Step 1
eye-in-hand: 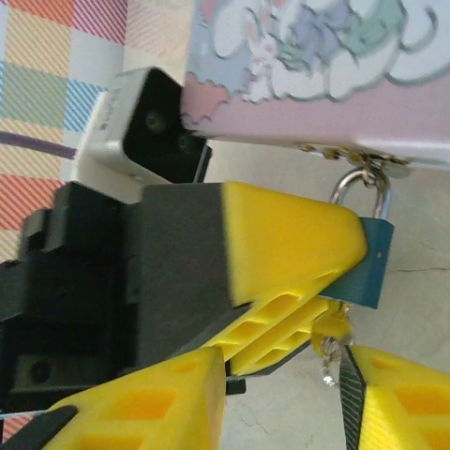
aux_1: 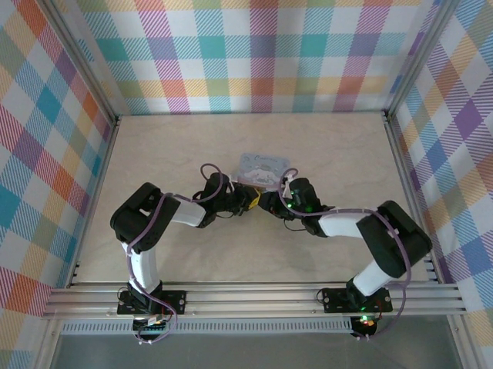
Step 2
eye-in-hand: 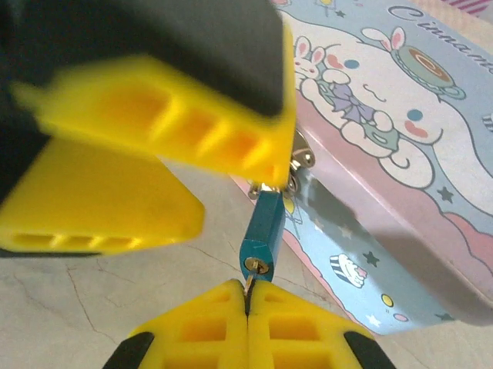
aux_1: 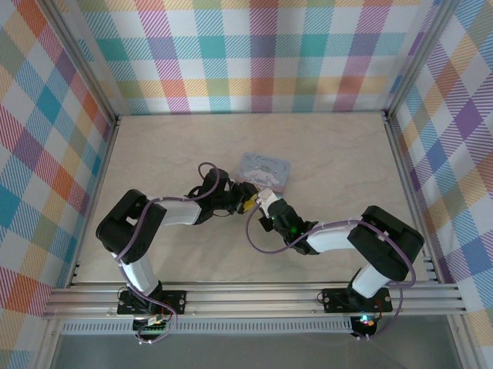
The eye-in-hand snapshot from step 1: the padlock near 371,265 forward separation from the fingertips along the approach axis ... 19 mm.
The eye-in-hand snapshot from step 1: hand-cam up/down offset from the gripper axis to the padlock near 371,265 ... 18 mm up.
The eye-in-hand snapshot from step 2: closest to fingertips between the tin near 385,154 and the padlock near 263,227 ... The padlock.
